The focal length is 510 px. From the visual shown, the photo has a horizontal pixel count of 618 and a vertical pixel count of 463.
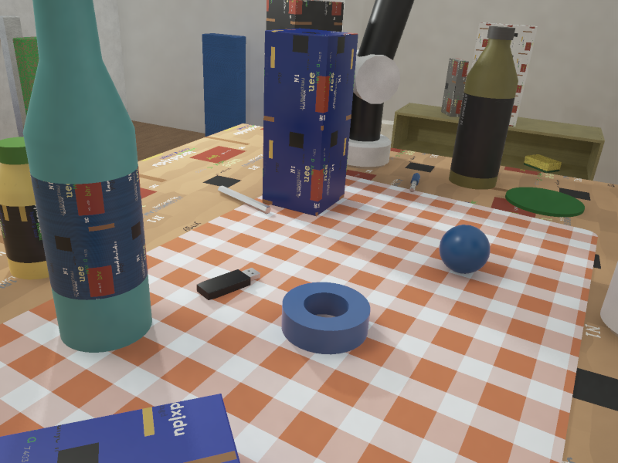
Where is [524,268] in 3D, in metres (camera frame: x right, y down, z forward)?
(0.196, 0.033, 0.470)

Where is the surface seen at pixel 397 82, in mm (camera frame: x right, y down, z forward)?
(117, -198, 681)

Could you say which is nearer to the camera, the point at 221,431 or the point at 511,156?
the point at 221,431

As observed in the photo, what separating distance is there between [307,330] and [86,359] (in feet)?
0.462

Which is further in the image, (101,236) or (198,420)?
(101,236)

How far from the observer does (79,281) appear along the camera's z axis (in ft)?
1.013

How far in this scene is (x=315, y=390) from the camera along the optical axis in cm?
31.1

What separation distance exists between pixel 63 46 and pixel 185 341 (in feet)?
0.633

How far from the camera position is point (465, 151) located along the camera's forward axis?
653 millimetres

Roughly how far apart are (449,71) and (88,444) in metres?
1.819

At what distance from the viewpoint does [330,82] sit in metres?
0.503

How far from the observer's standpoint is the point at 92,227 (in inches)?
11.66

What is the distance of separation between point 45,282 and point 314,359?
22.7 centimetres

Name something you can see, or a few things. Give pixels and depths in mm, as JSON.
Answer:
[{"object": "box", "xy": [307, 117], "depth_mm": 516}, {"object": "coaster", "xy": [544, 201], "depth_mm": 623}, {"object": "plug", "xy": [227, 283], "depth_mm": 404}]

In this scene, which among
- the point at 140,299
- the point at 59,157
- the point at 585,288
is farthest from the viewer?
the point at 585,288

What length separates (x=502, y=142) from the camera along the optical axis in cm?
64.6

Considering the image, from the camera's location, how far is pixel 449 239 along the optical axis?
439mm

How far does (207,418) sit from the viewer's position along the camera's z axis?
9.28 inches
